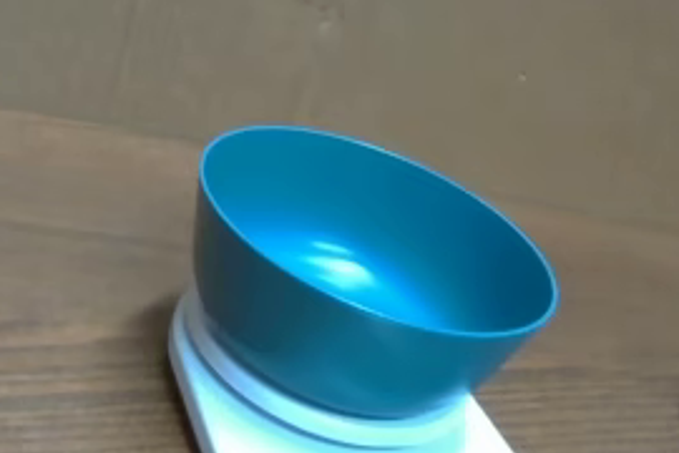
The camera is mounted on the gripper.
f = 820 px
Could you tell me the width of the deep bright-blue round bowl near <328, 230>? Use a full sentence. The estimated width of the deep bright-blue round bowl near <328, 230> is 0.134 meters.
